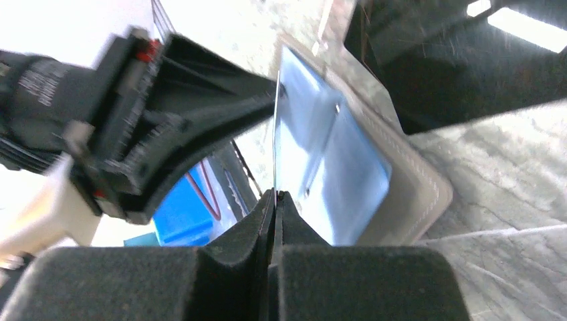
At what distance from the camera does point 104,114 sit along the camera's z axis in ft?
0.46

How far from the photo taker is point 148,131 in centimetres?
14.8

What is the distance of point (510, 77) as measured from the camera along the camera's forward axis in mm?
92

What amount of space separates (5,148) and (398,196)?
200mm

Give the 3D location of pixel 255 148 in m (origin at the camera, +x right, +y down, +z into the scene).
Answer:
(-0.036, -0.012, 0.311)

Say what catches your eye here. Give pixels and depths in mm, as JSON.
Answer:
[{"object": "thin sheet", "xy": [279, 132], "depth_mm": 231}]

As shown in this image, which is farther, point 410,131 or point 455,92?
point 410,131

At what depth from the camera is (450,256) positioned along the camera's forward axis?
0.13 meters

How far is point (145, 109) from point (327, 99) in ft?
0.33

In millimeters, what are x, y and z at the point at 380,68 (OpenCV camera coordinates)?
(43, -42, 135)

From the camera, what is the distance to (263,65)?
0.24 metres

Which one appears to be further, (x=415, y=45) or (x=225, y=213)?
(x=225, y=213)

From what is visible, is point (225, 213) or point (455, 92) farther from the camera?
point (225, 213)

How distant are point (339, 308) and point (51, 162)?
182 millimetres

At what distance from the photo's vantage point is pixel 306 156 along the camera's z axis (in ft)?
0.66

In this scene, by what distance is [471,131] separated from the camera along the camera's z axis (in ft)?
0.36

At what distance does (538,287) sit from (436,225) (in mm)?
40

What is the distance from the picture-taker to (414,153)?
0.438ft
